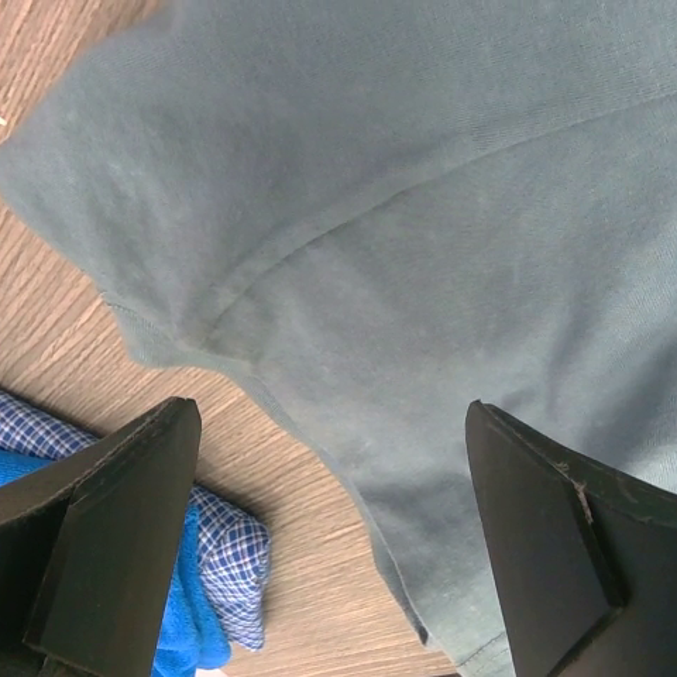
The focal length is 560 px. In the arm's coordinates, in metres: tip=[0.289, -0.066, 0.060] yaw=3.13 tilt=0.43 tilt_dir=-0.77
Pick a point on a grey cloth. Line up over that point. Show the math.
Grey cloth: pixel (391, 212)
Going straight down, the gripper lands at: (369, 337)
Gap right in the image ≈ 0.005 m
Gap up in the image ≈ 0.042 m
Image right, in the arm's axes = (cos(yaw), sin(yaw)) = (cos(3.13), sin(3.13)) = (-1.000, 0.012)
Image up, in the arm's axes = (-sin(yaw), cos(yaw)) = (-0.012, -1.000)
Move = gap right * image right + gap up * image up = 0.005 * (-1.000, 0.012) + 0.042 * (-0.012, -1.000) = (-0.006, -0.042) m
Goal = tip + move = (0.289, -0.066) + (-0.006, -0.042) = (0.283, -0.108) m
Length of the move = sqrt((-0.006)^2 + (-0.042)^2) = 0.042 m
Lined up before the move (within 0.02 m)? 0.042 >= 0.02, so no
